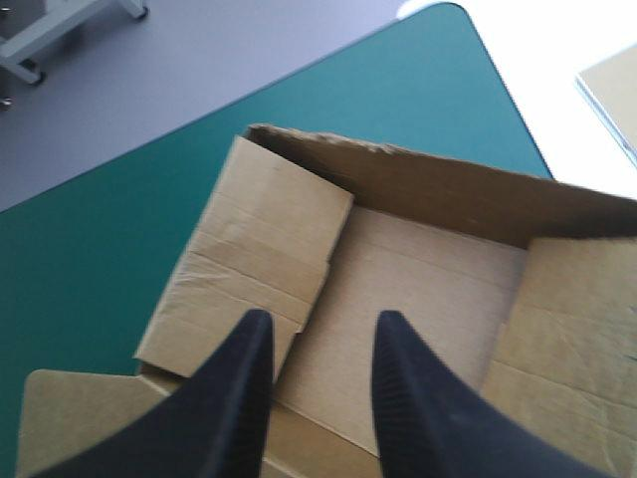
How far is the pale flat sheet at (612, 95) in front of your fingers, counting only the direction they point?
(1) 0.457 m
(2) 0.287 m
(2) 0.287 m

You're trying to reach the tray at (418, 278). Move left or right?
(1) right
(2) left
(1) right

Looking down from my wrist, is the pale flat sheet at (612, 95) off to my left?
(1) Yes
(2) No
(2) No

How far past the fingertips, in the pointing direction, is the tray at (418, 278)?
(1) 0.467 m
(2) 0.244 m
(2) 0.244 m

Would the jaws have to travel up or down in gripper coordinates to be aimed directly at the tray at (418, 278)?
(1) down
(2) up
(1) down

